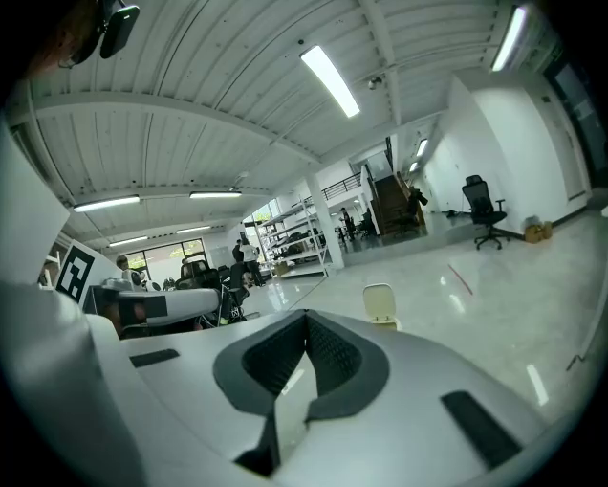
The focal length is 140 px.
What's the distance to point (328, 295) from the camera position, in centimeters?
224.0 centimeters
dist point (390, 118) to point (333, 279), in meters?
3.596 meters
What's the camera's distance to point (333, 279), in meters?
2.895 meters
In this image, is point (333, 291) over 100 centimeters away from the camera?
yes
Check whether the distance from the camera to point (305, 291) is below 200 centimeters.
no
